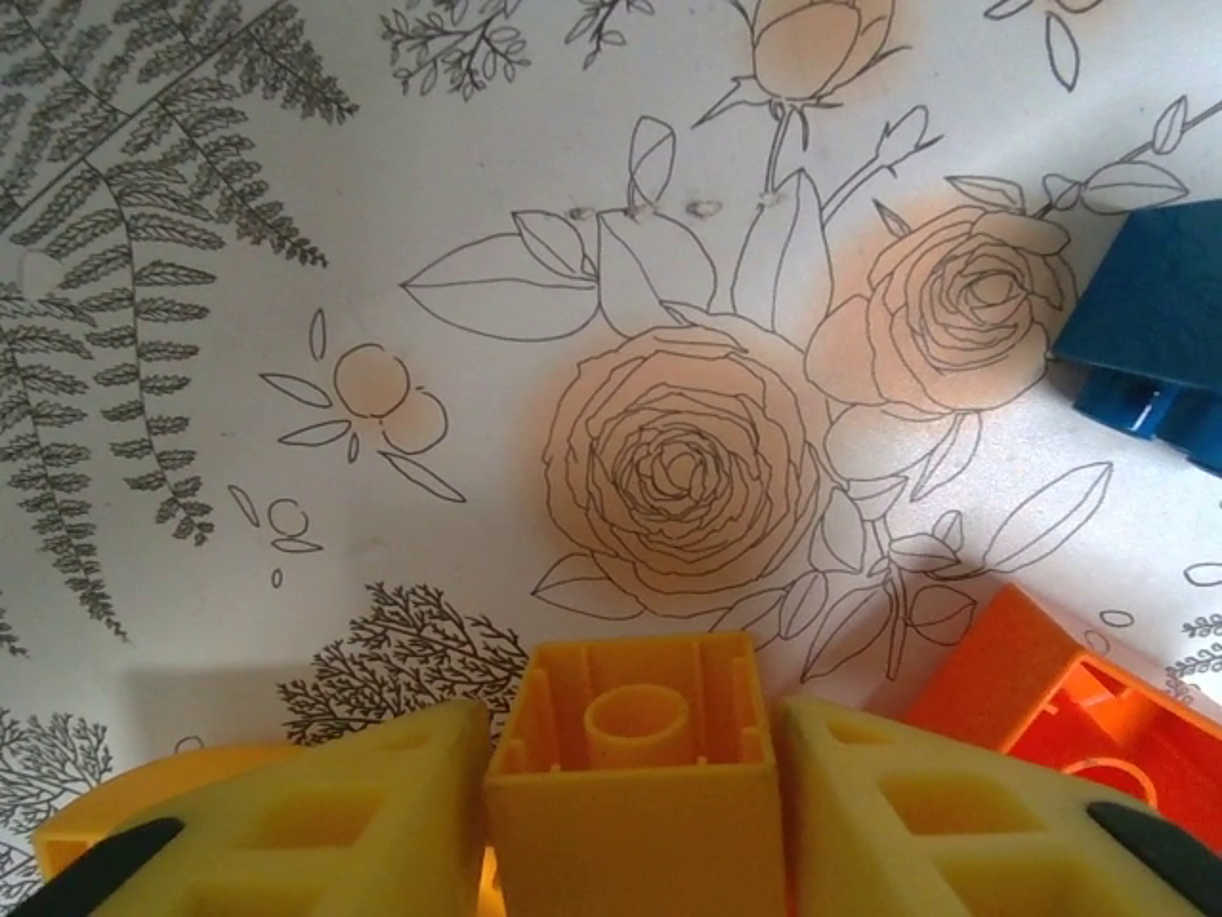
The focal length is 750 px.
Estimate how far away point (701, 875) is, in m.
0.08
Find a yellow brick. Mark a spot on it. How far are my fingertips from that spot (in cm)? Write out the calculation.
Where the fingertips would meet: at (631, 732), depth ~ 9.4 cm
Yellow brick: at (638, 812), depth ~ 7.7 cm
Forward = object depth - fingertip depth = 7.7 - 9.4 = -1.7 cm
Right of the fingertips ~ 0.0 cm
Down from the fingertips ~ 0.2 cm
Straight-line distance = sqrt(forward**2 + right**2 + down**2) = sqrt((-1.7)**2 + 0.0**2 + 0.2**2) = 1.7 cm
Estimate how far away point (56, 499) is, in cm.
11.0
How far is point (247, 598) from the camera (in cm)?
11.2
